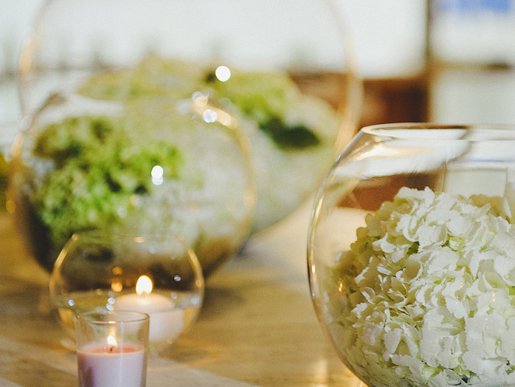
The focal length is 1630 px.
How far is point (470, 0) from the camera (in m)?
5.027
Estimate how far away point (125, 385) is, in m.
1.121
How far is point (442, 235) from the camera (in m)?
1.017
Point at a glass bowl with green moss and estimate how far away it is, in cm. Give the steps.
Position in the image: (209, 55)
Endpoints: (47, 1), (355, 105)
Span in the image = √((355 − 47)² + (105 − 1)²) = 325 px
Physical span ≈ 33.2 cm
Distance from the camera = focal length × physical span ÷ span in the image = 1630 × 33.2 ÷ 325 = 166.5 cm
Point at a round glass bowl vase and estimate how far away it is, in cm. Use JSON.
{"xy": [477, 261], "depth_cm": 99.8}
